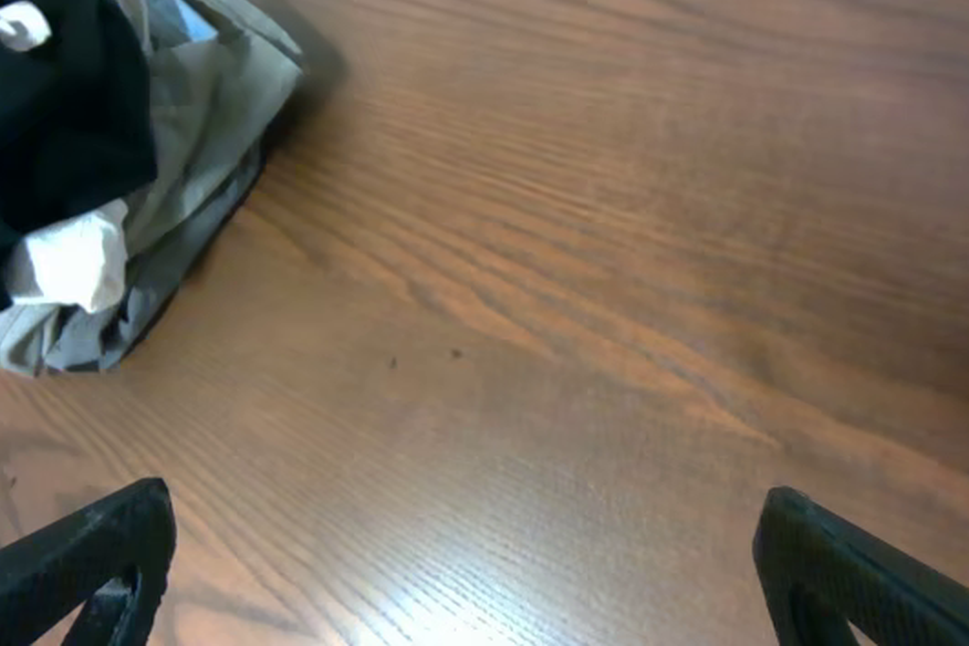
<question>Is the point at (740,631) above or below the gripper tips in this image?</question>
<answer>The point at (740,631) appears below the gripper tips in the image.</answer>
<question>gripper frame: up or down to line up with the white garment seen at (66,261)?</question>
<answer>You'd move down.</answer>
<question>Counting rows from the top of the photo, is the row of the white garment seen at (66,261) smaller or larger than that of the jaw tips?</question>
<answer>The row number is smaller for the white garment seen at (66,261).</answer>
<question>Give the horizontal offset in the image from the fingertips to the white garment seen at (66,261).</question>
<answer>Estimate: 23.6 centimeters left.</answer>
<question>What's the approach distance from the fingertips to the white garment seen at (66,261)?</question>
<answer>Roughly 25.3 centimeters ahead of the tips.</answer>
